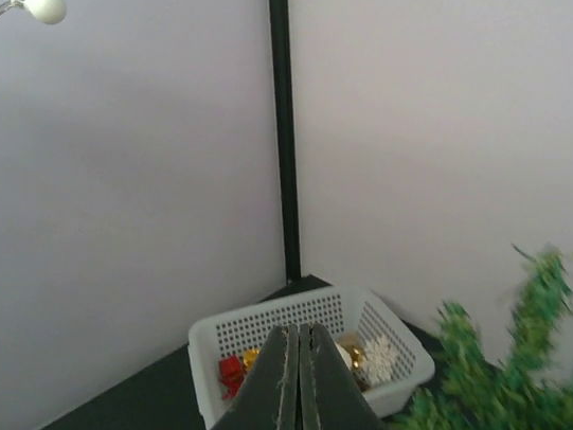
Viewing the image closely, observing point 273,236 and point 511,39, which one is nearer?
point 511,39

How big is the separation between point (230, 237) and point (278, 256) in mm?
170

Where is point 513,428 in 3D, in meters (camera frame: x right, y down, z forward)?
(0.112, 0.105, 0.206)

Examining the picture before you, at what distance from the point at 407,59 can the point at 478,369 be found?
570 mm

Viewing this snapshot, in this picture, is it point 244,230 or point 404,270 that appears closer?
point 404,270

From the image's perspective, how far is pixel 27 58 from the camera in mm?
571

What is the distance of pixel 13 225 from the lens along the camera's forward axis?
2.029 feet

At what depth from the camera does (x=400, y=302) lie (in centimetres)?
87.0

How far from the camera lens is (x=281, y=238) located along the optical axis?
1040 millimetres

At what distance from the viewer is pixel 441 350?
2.606 feet

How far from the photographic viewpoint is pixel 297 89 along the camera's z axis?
88.2 centimetres

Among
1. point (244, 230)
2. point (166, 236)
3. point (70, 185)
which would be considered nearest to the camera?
point (70, 185)

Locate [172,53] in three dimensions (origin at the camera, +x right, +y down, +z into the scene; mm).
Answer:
(-200, -283, 715)

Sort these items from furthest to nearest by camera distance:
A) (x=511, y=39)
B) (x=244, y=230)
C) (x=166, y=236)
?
(x=244, y=230)
(x=166, y=236)
(x=511, y=39)

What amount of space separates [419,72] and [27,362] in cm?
80.6

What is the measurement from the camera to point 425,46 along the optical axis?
25.39 inches

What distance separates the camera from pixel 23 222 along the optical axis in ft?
2.059

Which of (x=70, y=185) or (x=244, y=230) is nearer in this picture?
(x=70, y=185)

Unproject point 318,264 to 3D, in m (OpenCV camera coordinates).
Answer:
(0.079, 0.121, 1.028)

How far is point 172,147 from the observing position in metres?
0.766

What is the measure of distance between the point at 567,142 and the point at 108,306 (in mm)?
784

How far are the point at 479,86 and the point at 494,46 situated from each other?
0.058 m

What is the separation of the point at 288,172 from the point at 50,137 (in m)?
0.503
